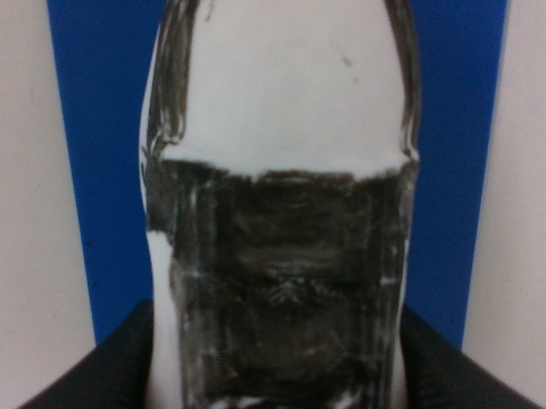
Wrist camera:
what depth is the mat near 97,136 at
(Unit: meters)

0.127

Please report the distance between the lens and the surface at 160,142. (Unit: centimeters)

7.9

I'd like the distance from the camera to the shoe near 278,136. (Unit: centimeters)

7.5

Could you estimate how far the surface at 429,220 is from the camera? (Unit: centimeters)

14.2

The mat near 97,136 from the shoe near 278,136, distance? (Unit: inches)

2.7

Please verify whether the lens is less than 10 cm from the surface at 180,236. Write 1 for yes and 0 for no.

1

